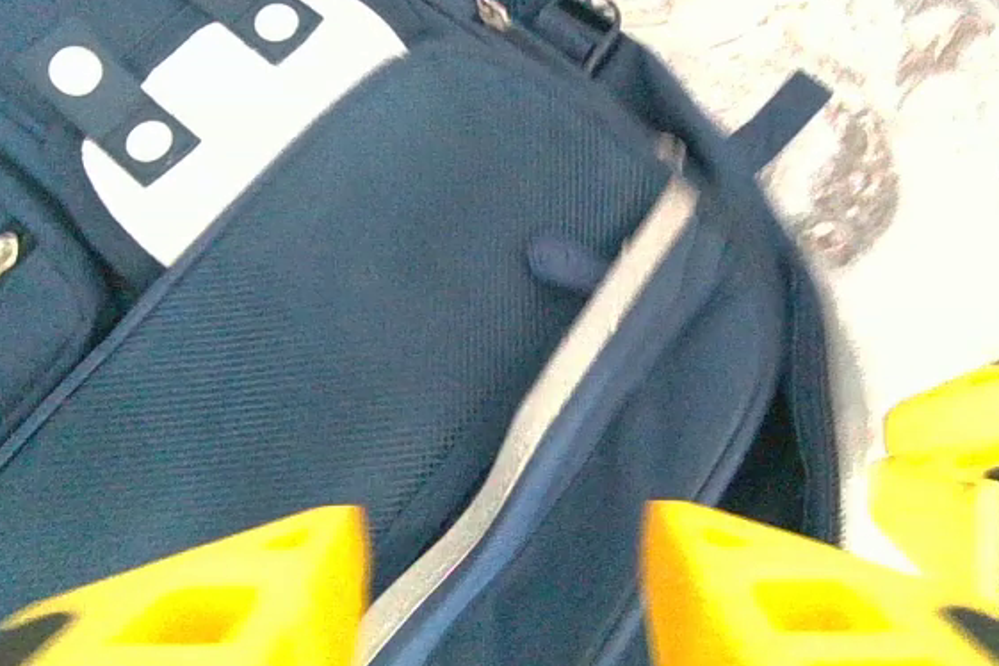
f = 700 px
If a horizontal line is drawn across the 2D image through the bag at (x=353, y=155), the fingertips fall below it.
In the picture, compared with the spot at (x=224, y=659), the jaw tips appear higher.
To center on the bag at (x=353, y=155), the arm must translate left.
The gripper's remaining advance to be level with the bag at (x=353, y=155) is 17 centimetres.
